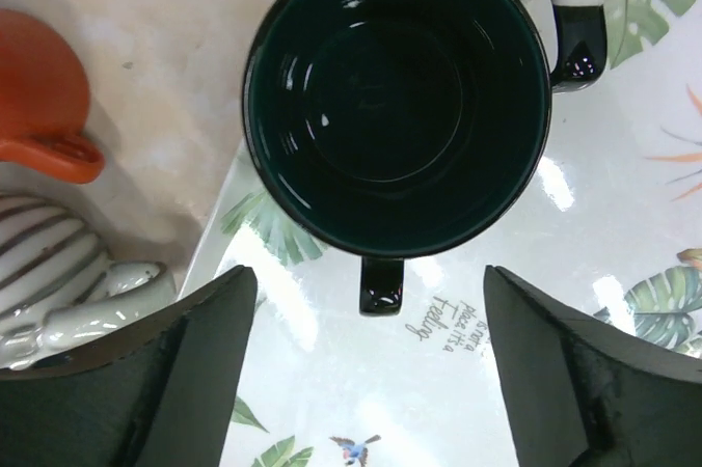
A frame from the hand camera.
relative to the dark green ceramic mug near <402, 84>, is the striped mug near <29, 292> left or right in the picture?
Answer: Left
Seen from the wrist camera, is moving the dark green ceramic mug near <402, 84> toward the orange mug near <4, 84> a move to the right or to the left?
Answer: Left
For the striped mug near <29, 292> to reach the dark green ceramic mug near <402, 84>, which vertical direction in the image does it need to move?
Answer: Up
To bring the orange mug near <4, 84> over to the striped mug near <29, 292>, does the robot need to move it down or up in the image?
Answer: Down
